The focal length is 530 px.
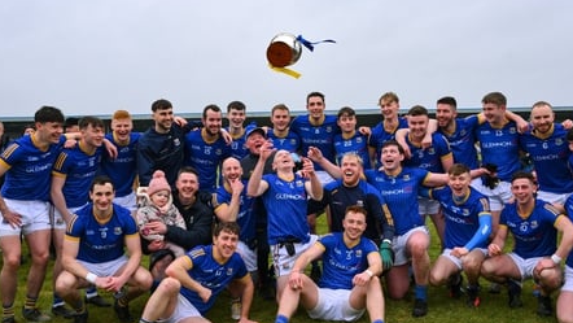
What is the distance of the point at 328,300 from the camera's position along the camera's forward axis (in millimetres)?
4714

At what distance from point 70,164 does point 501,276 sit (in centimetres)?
443

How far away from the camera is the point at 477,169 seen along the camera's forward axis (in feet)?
20.2

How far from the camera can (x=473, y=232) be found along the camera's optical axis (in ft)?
17.6

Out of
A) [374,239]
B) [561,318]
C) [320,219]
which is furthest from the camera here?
[320,219]

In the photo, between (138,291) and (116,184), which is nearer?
(138,291)

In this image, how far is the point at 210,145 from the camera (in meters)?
6.48

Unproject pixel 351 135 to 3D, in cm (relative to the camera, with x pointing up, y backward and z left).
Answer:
(32, -652, -81)

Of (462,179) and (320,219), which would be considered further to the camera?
(320,219)

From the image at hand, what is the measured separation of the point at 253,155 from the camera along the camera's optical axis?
20.0 feet

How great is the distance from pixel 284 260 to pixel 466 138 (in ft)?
9.08

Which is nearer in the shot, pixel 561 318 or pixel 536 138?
pixel 561 318

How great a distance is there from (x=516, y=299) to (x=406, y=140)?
207 centimetres

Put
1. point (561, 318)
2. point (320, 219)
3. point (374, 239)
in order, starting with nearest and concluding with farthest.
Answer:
1. point (561, 318)
2. point (374, 239)
3. point (320, 219)

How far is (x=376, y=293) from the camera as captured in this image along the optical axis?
4.41 meters

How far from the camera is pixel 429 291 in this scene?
575cm

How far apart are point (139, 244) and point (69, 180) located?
128 centimetres

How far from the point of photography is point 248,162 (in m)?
6.01

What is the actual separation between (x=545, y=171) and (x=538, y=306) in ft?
5.23

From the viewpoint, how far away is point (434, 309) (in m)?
5.12

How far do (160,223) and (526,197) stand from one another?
3467 millimetres

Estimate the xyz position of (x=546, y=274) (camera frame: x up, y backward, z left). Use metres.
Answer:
(-1.01, -4.65, -2.33)

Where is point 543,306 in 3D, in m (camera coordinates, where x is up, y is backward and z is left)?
(-1.35, -4.85, -2.40)
